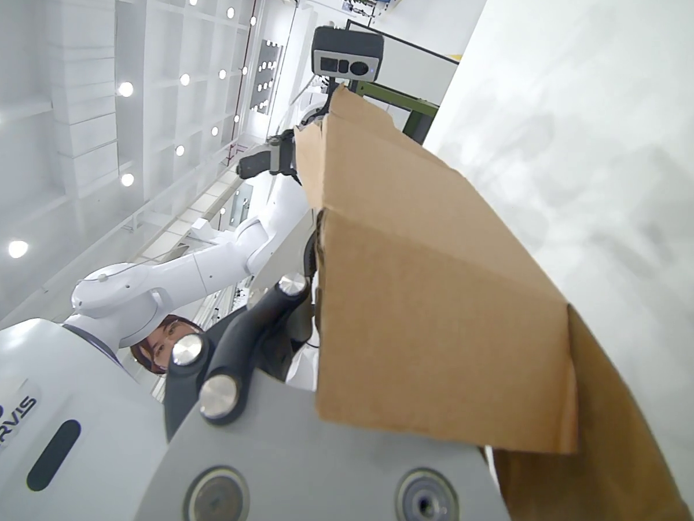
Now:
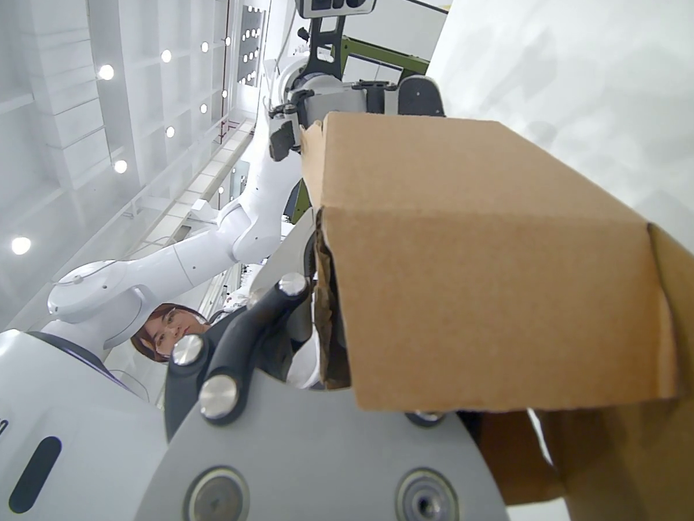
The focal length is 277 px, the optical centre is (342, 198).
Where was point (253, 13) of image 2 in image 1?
[271, 47]
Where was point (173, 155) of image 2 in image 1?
[180, 173]
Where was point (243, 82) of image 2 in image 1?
[256, 109]
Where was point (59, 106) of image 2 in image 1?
[77, 116]
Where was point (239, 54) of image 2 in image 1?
[254, 83]
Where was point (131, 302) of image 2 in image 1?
[147, 304]
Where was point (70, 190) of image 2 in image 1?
[74, 199]
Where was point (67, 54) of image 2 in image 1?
[91, 69]
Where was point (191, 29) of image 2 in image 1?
[211, 56]
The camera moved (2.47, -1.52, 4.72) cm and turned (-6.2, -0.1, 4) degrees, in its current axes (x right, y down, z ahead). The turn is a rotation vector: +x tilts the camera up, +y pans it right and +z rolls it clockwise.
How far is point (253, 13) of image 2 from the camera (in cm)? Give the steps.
Same point in image 1: (271, 47)
Lens distortion: small
With the camera's turn undone = (271, 47) rotated by (6.2, 0.1, -4) degrees = (255, 11)
Disparity in x = 255 - 253 = 2 px, too small to triangulate
Depth by eye: about 536.3 cm
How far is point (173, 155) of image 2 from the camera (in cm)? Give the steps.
Same point in image 1: (180, 173)
Lens distortion: small
With the camera's turn undone = (180, 173) rotated by (6.2, 0.1, -4) degrees = (176, 154)
Disparity in x = 176 - 173 = 3 px, too small to triangulate
Depth by eye: about 522.9 cm
